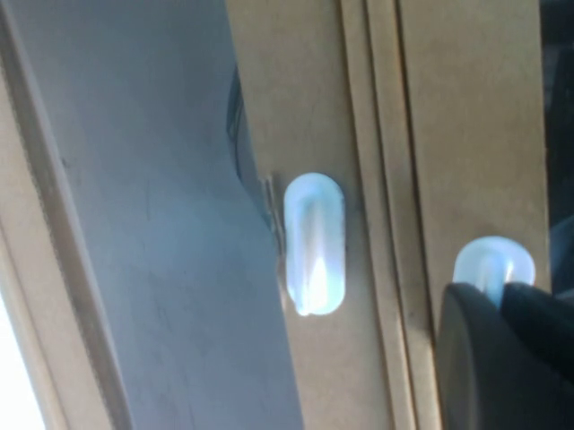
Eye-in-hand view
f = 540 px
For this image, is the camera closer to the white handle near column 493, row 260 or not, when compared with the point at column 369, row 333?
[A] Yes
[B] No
[A]
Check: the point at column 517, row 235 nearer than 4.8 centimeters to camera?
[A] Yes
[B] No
[B]
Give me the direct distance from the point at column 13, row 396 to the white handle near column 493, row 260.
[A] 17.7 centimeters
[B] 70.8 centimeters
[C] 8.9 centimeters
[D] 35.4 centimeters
[A]
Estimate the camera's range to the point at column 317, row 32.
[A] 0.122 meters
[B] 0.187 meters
[A]
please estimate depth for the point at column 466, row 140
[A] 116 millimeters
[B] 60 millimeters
[A]
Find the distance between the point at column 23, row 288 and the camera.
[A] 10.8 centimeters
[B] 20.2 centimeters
[B]
